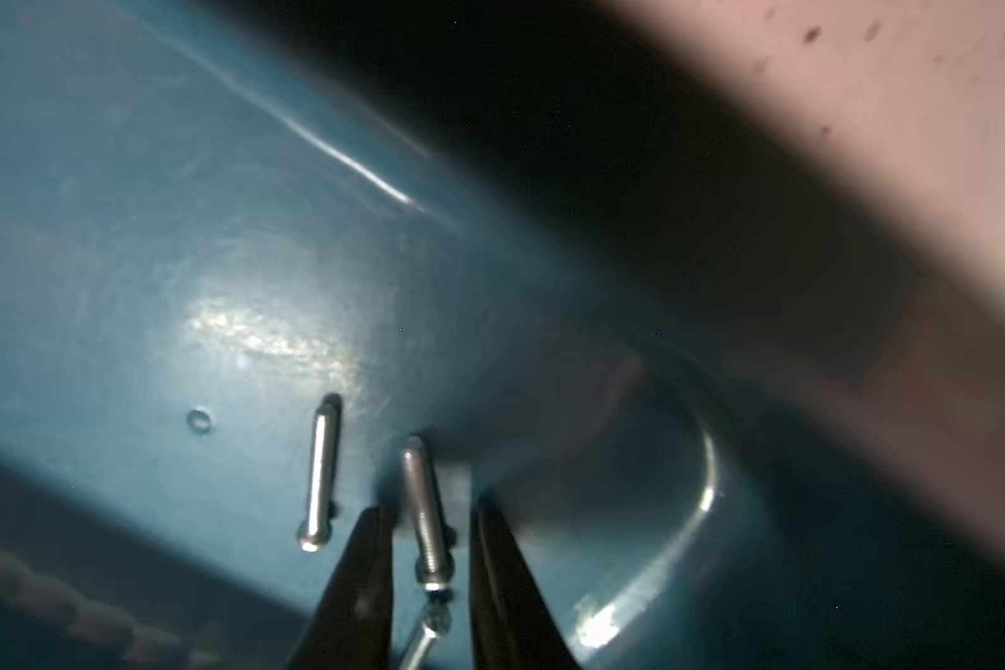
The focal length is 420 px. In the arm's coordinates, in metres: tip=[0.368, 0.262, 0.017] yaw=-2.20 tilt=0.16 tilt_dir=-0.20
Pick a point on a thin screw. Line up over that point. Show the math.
Thin screw: at (436, 566)
Going straight down, the gripper lands at: (447, 530)
Error right in the image: about -0.003 m
Error up in the image: about -0.008 m
Image right, in the arm's axes = (cos(yaw), sin(yaw)) = (cos(-2.20), sin(-2.20)) = (-0.589, -0.808)
Image up, in the arm's axes = (-sin(yaw), cos(yaw)) = (0.808, -0.589)
Move = error right * image right + error up * image up = -0.003 * (-0.589, -0.808) + (-0.008) * (0.808, -0.589) = (-0.005, 0.007) m
Target = tip + move = (0.368, 0.262) + (-0.005, 0.007) = (0.363, 0.269) m
Distance to move = sqrt((-0.005)^2 + 0.007^2) = 0.009 m
Lined up already (within 0.02 m)? 0.009 < 0.02, so yes
